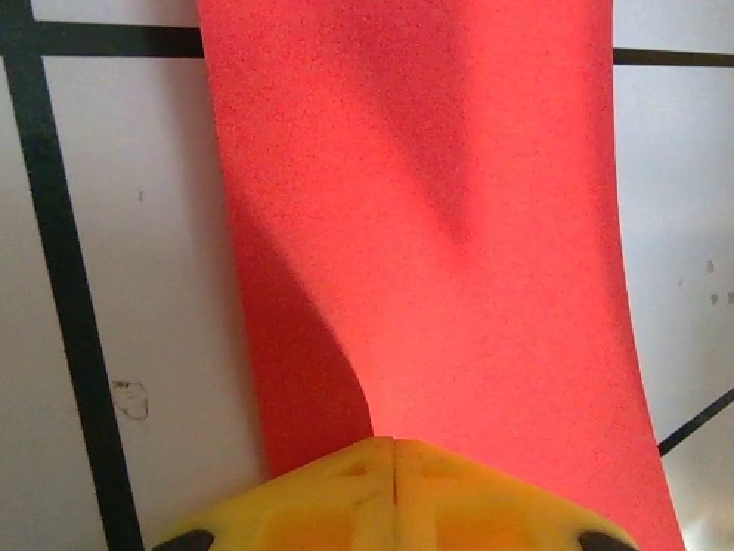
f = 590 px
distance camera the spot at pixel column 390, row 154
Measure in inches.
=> 3.6
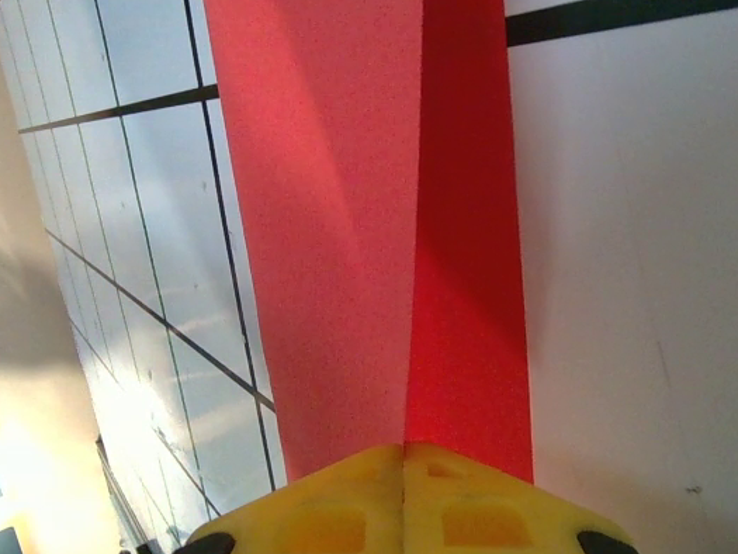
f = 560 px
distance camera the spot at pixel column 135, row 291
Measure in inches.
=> 12.2
